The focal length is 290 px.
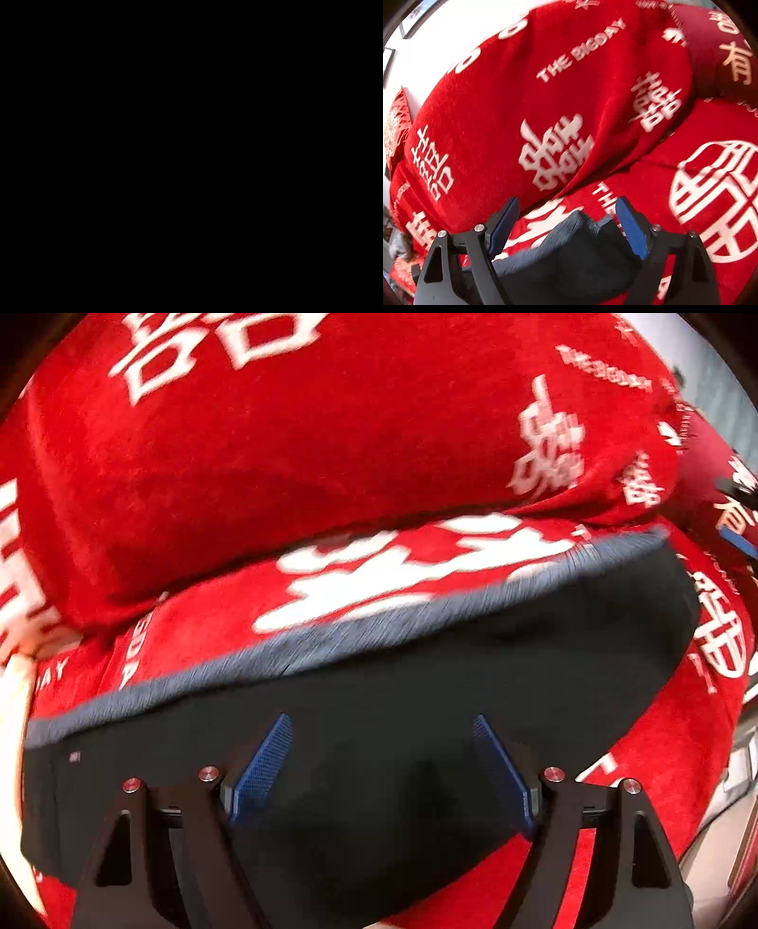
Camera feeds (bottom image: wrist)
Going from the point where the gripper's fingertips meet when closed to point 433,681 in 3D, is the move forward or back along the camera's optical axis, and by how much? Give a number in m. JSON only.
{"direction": "forward", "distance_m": 0.052}

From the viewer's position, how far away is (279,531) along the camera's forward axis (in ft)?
0.917

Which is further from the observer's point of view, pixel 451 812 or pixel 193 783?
pixel 451 812

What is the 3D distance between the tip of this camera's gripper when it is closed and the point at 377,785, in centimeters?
4.8

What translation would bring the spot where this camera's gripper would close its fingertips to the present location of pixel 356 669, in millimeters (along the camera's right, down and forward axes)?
(-16, -13, 59)

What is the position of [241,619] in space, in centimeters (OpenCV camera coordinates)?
(-13.2, -1.5, 25.2)

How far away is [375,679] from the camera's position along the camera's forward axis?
0.185m

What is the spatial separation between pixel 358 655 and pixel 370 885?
0.144m

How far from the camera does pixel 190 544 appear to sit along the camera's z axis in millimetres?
242

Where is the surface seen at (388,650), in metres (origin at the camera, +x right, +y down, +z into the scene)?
(0.005, 0.009, 0.197)

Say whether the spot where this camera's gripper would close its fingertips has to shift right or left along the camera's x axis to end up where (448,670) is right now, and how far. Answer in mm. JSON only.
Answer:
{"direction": "right", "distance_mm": 44}

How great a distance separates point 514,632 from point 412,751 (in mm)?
117

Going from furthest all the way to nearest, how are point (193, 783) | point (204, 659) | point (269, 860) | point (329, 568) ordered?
point (329, 568) > point (204, 659) > point (269, 860) > point (193, 783)

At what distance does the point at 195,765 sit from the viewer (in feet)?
0.469

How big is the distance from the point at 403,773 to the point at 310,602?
0.172 meters

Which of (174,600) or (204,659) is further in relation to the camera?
(174,600)

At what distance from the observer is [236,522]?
248mm

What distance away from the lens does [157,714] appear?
15.8 centimetres

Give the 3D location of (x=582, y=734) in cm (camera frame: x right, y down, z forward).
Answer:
(13.0, 6.3, 14.8)

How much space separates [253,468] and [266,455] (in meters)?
0.017

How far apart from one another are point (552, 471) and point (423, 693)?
37.2 centimetres

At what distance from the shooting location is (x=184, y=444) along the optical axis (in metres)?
0.174

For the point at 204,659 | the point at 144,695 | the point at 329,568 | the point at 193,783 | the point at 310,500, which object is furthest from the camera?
the point at 329,568

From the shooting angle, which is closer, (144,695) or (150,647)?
(144,695)

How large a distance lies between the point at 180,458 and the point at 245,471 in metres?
0.068

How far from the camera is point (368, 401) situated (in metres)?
0.207

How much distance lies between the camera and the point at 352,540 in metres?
0.323
